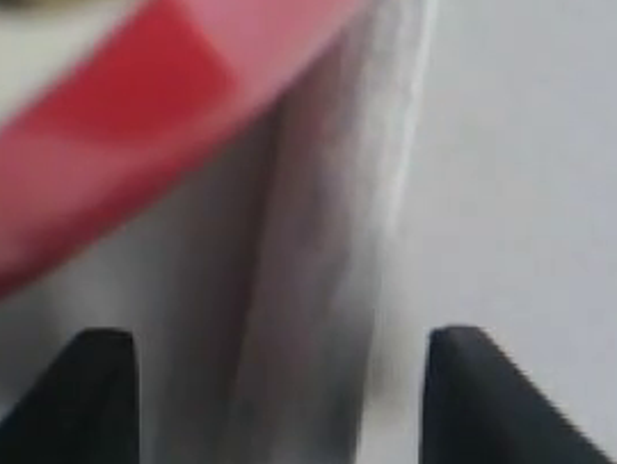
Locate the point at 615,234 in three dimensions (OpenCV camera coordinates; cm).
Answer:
(3.6, 0.0, 13.6)

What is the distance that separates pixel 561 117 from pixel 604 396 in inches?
1.33

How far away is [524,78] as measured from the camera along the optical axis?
132 millimetres

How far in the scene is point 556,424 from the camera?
98 millimetres

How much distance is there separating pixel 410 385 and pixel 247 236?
26 mm

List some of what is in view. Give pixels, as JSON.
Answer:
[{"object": "red drum", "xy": [209, 42]}]

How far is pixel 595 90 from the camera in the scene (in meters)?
0.133

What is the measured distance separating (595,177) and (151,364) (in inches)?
2.22

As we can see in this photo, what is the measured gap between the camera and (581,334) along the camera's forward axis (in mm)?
138

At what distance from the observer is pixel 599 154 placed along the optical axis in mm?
134

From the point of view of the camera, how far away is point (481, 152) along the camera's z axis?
132 mm

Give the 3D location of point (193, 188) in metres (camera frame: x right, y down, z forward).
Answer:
(-0.013, -0.005, 0.130)

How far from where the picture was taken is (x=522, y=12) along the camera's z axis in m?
0.130

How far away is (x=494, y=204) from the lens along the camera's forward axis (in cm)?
13.4
